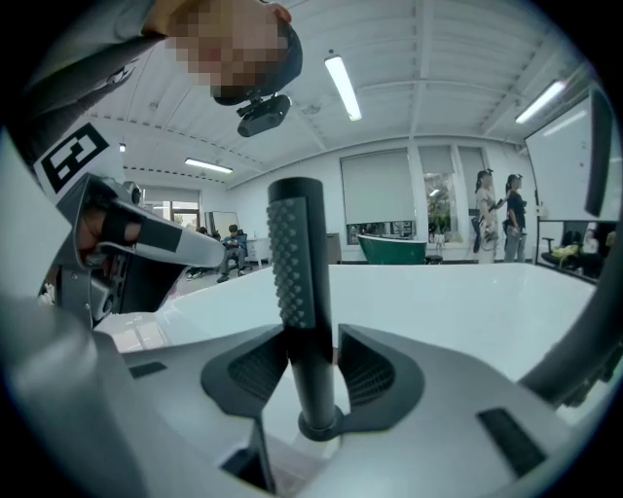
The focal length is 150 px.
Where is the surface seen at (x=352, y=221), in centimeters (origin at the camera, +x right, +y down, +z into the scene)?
(88.3, -66.2, 317.9)

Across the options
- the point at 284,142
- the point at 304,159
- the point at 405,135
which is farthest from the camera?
the point at 304,159

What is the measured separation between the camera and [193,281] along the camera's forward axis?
100.30 inches

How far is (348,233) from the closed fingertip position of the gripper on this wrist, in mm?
3307

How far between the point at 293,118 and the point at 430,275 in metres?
2.94

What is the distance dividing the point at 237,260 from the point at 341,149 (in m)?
3.47

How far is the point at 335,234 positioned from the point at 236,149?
2.88 metres

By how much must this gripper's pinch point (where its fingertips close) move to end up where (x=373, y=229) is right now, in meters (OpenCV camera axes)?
(1.317, -0.530, 2.947)

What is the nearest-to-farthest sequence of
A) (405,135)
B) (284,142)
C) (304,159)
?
(405,135) → (284,142) → (304,159)

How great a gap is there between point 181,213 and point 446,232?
6.67m

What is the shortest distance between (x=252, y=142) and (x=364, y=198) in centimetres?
267.9

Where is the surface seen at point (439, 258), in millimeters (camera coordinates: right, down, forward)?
(2182, 128, 2077)

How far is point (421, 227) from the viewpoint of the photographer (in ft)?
8.31

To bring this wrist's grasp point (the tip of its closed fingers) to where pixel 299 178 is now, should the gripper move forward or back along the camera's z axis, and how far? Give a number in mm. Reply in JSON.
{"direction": "back", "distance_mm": 36}

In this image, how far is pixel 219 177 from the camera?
151.53 inches

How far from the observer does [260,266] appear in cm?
368.5

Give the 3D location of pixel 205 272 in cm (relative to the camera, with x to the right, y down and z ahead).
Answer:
(-274.4, 56.3, 323.6)

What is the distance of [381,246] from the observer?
7.443 feet

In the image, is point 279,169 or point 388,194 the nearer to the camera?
point 388,194

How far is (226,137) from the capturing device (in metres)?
2.17

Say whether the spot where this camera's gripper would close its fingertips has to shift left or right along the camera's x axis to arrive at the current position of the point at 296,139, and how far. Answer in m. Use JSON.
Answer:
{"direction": "left", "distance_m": 0.352}

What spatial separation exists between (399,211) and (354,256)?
136.9 cm

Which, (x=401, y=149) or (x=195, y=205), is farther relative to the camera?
(x=195, y=205)

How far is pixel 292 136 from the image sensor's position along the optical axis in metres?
2.54

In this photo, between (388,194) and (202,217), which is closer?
(388,194)

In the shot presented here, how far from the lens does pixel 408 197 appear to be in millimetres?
2634

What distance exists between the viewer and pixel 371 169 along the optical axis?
282.5 centimetres
